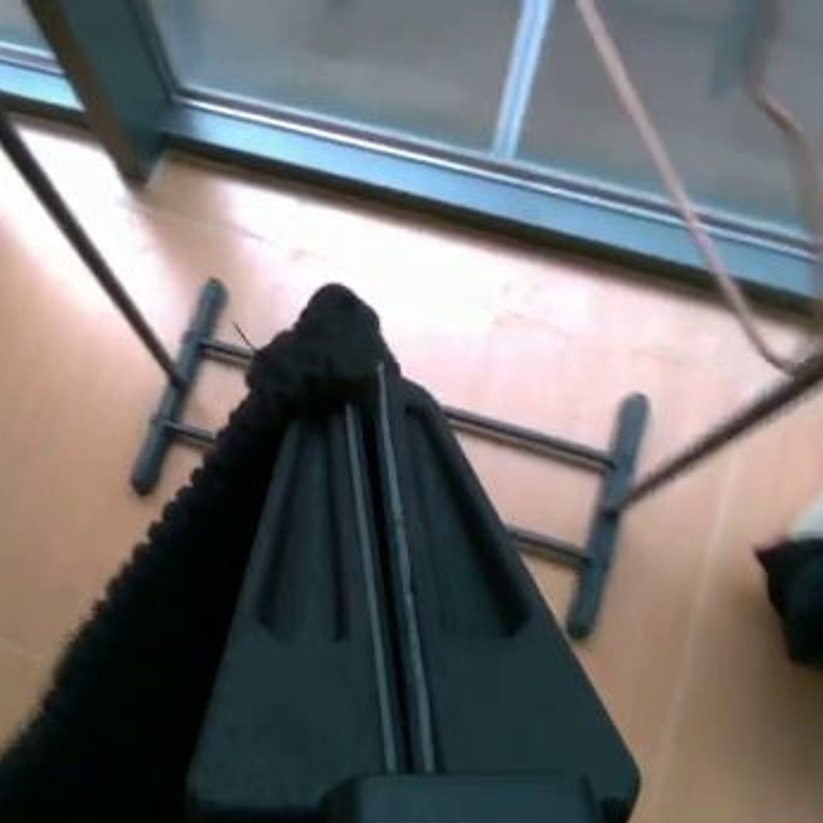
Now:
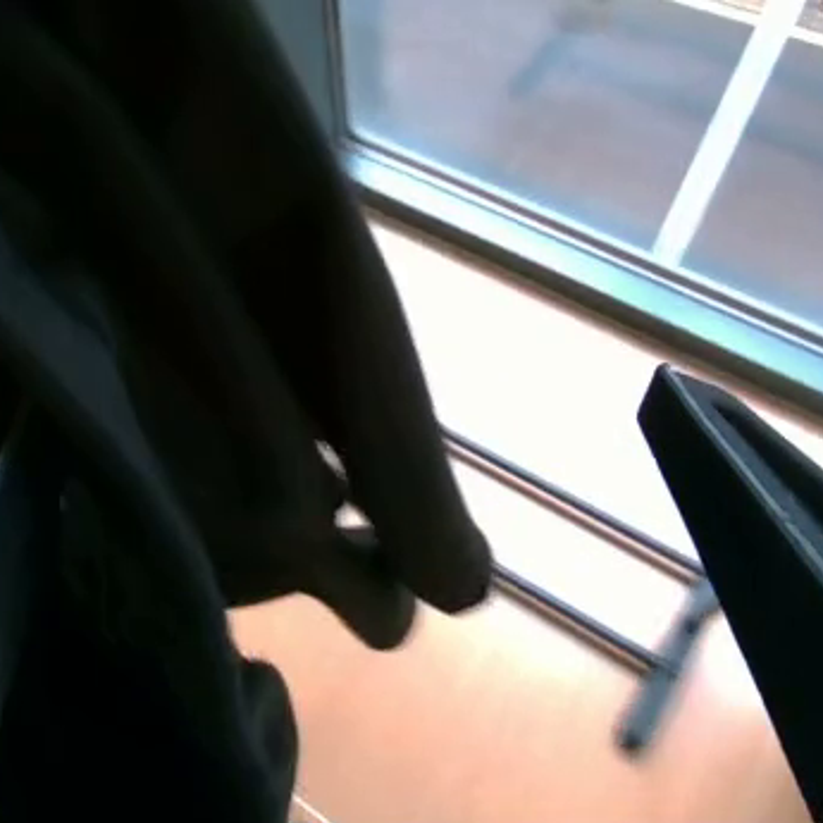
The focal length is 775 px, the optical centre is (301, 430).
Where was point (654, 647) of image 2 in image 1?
[585, 543]
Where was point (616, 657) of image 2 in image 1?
[550, 557]
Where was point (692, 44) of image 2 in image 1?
out of view
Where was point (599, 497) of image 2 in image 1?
[505, 411]
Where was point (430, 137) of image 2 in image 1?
[263, 78]
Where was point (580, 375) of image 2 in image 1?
[464, 294]
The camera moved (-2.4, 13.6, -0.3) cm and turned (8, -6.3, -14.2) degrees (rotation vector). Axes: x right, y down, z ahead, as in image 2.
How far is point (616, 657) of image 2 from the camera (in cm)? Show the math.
In image 1: (550, 557)
Lens distortion: small
Without the rotation = (550, 557) rotated by (-8, 6.3, 14.2) degrees = (603, 752)
Disparity in y = 752 - 657 = 95 px
Pixels from centre = 752 - 430 = 322 px
Depth = (focal length * move down - pixels from centre * move ahead) / disparity = (775 * 13.6 - 322 * (-0.3)) / 95 = (10540 - (-96.6)) / 95 = 10636.6 / 95 = 112.0 cm
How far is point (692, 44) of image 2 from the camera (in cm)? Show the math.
In image 1: out of view, so can't triangulate
Depth by eye ≈ 100.2 cm
